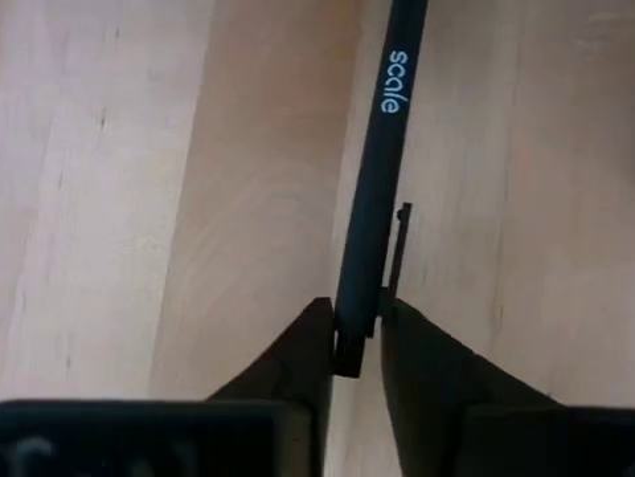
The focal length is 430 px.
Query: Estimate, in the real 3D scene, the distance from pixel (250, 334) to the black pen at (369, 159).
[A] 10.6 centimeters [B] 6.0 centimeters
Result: [B] 6.0 centimeters
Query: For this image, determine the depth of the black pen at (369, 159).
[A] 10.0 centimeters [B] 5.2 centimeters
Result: [A] 10.0 centimeters
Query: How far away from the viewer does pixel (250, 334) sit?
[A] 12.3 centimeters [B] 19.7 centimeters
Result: [A] 12.3 centimeters
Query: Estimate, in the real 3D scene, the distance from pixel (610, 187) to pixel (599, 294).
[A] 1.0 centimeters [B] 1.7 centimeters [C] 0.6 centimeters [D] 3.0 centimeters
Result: [D] 3.0 centimeters
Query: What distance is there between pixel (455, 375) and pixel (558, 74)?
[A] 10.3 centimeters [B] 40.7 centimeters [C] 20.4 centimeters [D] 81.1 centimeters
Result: [A] 10.3 centimeters
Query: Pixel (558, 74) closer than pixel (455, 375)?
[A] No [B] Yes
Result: [A] No
